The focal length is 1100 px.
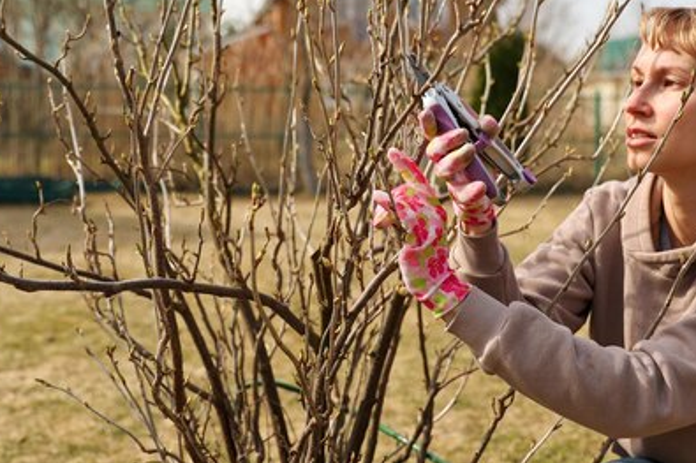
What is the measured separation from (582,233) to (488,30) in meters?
0.77

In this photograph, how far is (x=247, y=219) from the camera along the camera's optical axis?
7.00ft

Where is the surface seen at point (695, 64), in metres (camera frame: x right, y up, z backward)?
(0.62, 0.30, -1.94)

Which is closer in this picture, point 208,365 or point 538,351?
point 538,351

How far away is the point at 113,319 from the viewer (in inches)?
90.3

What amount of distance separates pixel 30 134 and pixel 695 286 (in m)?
14.6

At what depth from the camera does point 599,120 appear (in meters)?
17.3

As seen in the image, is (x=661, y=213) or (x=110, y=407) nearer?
(x=661, y=213)

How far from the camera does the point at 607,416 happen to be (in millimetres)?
1684

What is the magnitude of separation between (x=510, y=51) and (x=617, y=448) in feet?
45.5

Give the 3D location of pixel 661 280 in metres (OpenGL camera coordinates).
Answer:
(0.61, -0.10, -2.13)

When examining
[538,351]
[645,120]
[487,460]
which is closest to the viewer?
[538,351]

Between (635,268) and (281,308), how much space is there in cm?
74

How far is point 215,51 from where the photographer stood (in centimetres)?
203

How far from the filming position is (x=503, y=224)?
37.3 feet

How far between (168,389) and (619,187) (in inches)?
40.3

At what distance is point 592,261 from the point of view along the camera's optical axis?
2.32 meters

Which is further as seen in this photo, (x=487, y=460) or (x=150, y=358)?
(x=487, y=460)

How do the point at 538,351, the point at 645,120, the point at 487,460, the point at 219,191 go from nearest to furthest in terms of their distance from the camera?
the point at 538,351
the point at 645,120
the point at 219,191
the point at 487,460

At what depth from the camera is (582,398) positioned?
167 cm

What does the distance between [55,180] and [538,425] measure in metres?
12.3

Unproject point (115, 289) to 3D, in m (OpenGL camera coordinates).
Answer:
(-0.35, -0.09, -1.67)

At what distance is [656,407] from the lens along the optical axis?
1.70m
